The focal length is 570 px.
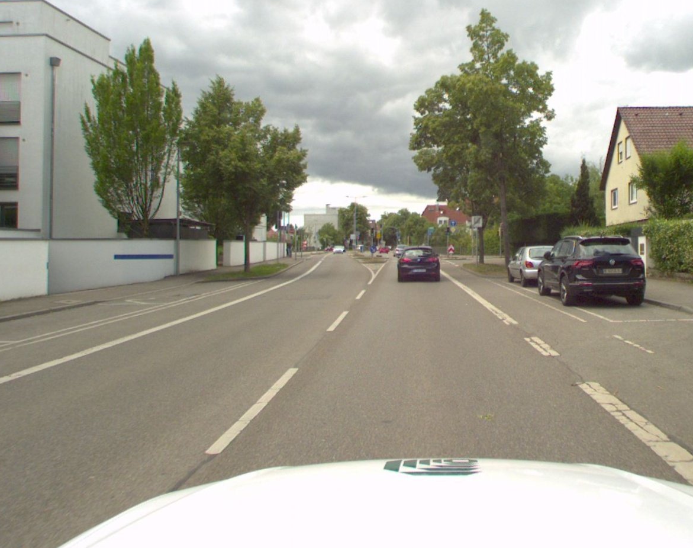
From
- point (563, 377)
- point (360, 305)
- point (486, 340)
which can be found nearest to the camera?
point (563, 377)

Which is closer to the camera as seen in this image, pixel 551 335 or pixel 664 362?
pixel 664 362

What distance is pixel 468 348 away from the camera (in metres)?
8.34

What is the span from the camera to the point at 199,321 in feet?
41.0

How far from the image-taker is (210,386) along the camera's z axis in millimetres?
6646

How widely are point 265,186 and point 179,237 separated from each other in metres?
4.59

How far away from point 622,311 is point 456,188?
937 inches

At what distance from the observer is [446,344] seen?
8.63 m

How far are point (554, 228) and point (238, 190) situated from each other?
1679cm

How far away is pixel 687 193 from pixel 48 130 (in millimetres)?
28296

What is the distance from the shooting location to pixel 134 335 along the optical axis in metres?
11.0

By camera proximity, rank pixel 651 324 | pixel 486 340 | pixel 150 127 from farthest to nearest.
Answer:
pixel 150 127
pixel 651 324
pixel 486 340

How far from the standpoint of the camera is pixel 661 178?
22749mm

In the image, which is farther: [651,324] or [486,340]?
[651,324]

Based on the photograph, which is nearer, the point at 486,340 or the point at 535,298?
the point at 486,340

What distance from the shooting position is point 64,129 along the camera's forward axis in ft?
92.4

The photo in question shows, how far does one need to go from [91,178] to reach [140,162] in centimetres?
334

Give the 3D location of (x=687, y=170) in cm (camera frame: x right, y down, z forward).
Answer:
(1450, -429, 2234)

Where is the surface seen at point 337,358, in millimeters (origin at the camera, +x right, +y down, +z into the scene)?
(-60, 1109, 7937)

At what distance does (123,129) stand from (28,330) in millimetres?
15311

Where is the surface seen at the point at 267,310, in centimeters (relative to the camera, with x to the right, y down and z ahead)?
(-180, 83, 1438)

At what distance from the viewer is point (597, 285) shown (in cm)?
1223

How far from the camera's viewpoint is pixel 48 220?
89.8 ft
